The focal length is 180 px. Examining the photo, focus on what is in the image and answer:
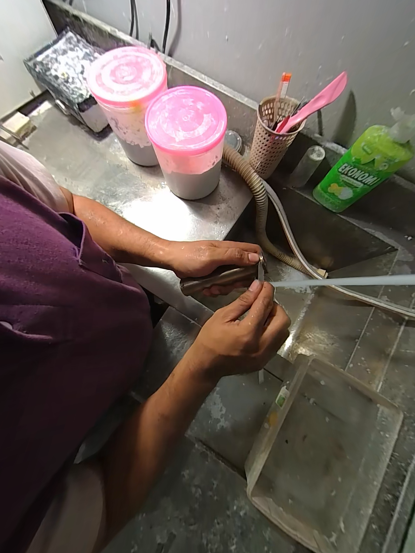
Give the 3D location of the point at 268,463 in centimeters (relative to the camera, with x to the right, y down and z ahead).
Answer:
(12.1, 37.1, 36.7)

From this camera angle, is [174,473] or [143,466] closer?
[143,466]

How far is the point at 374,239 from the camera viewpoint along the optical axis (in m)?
0.503

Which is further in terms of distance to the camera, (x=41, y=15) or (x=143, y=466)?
(x=41, y=15)

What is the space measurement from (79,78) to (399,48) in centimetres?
68.4

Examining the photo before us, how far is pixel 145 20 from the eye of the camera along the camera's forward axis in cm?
45.9

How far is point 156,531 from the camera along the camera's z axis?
0.334 metres

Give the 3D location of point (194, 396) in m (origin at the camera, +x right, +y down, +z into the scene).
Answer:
(-0.017, 0.157, 0.241)

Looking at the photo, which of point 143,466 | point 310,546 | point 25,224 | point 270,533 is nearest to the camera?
point 25,224

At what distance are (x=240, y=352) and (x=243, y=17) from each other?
60.3 centimetres

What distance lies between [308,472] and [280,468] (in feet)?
0.184

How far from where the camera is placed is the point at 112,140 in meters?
0.549

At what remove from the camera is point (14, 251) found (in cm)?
15.1

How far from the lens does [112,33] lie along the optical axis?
0.507 m

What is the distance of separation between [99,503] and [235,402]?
0.267 meters

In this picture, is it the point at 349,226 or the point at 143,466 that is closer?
the point at 143,466

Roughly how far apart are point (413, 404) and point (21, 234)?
640mm

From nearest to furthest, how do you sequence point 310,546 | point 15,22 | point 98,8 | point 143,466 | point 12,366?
point 12,366 → point 143,466 → point 310,546 → point 15,22 → point 98,8

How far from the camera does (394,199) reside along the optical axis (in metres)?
0.439

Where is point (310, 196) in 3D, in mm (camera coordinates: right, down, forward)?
(280, -219, 502)

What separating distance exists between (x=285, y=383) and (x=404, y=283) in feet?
0.934

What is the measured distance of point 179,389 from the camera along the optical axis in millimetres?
237

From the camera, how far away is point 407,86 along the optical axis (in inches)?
12.44
